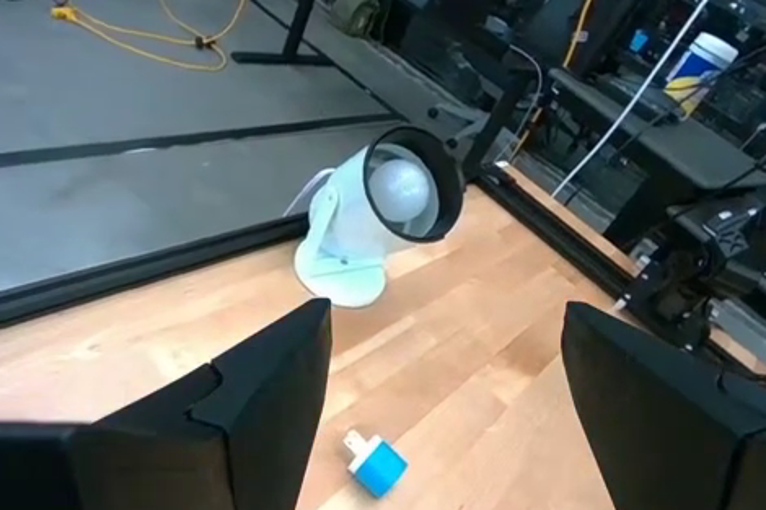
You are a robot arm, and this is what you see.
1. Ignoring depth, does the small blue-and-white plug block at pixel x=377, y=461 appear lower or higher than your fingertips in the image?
lower
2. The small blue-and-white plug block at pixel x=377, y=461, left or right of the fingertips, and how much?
2.5 centimetres to the left
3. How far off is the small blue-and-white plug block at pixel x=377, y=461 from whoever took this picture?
about 39.7 centimetres
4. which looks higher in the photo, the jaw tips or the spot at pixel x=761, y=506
the jaw tips
